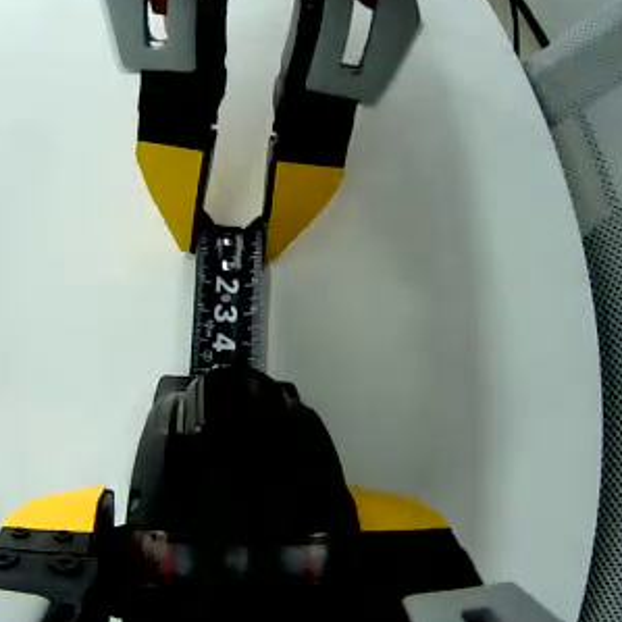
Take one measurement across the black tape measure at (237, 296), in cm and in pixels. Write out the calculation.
Physical size ≈ 2.4 cm
Edges: (196, 295), (265, 297)
Size in the image = sqrt((265 - 196)^2 + (297 - 295)^2) = 69 px
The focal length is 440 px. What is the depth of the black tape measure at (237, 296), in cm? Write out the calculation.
Depth = focal length * physical size / size in the image = 440 * 2.4 / 69 = 15.3 cm
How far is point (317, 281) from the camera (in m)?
0.165
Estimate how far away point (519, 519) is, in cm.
14.4
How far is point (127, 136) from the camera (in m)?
0.177
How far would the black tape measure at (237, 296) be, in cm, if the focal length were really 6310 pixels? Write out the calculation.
Depth = focal length * physical size / size in the image = 6310 * 2.4 / 69 = 219.5 cm
